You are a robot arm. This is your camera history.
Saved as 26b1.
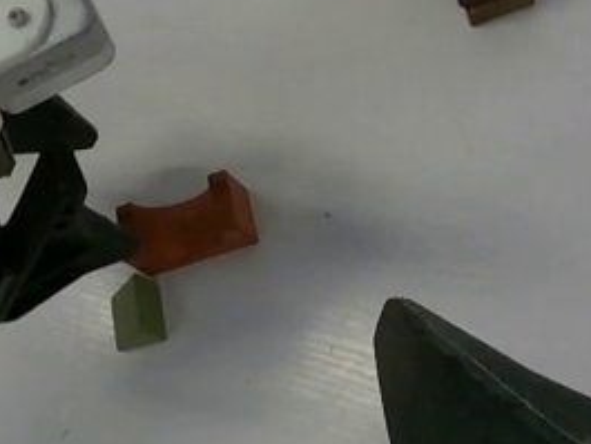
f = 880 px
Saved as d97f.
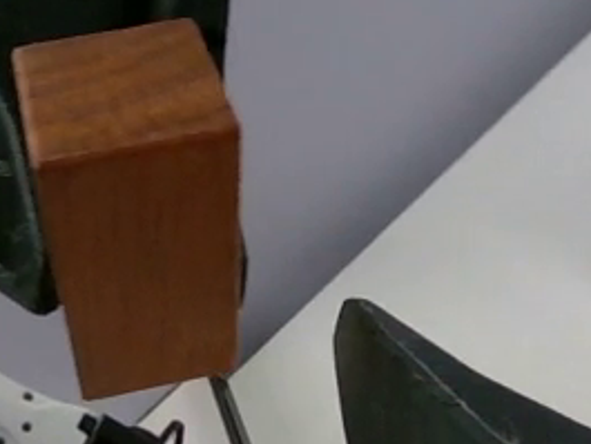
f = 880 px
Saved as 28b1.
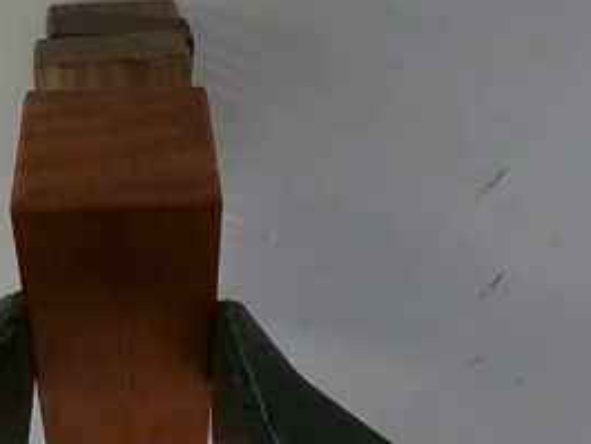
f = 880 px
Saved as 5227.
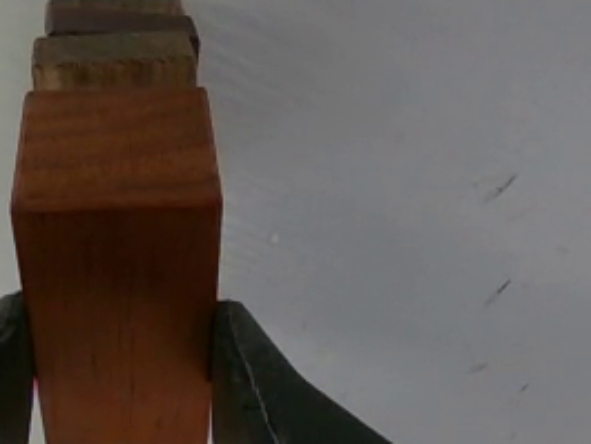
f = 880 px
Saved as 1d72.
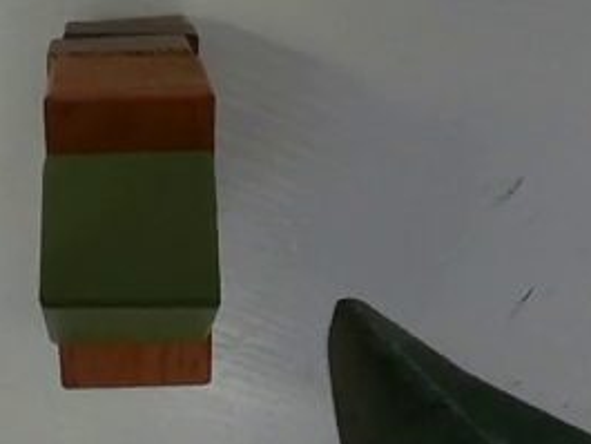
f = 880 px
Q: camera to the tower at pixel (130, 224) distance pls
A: ~14.9 cm.
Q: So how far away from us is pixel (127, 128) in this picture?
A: ~15.0 cm.
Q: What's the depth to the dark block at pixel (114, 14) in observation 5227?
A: ~18.0 cm.
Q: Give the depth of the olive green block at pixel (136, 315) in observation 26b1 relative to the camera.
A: ~41.3 cm.
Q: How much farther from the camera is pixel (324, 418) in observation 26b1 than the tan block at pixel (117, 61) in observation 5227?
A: 24.0 cm.
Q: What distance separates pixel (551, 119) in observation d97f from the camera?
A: ~76.9 cm.
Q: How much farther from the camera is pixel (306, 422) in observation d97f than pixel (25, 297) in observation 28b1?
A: 57.1 cm.
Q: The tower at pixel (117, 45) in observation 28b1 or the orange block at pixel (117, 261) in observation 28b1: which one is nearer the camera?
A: The orange block.
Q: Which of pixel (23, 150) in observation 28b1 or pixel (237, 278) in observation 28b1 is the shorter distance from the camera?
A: Pixel (23, 150) in observation 28b1.
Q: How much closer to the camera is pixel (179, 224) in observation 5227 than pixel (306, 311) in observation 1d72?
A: 13.2 cm.
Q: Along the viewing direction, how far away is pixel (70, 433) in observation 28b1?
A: ~15.1 cm.
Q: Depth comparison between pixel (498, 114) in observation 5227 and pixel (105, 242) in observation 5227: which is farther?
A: Pixel (498, 114) in observation 5227.
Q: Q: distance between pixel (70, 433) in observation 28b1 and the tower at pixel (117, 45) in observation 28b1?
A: ~7.2 cm.
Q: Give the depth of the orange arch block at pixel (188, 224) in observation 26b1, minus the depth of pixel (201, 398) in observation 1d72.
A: 15.4 cm.
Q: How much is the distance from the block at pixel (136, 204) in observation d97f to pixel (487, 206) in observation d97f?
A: ~63.5 cm.
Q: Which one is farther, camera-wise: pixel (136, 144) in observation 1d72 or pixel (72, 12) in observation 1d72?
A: Pixel (72, 12) in observation 1d72.
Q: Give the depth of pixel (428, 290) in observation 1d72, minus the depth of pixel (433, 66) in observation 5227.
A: 4.4 cm.
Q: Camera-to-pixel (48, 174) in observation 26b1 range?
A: ~29.2 cm.
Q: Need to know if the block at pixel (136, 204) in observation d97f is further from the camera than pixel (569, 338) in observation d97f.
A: No.
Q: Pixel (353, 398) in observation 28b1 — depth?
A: ~28.3 cm.
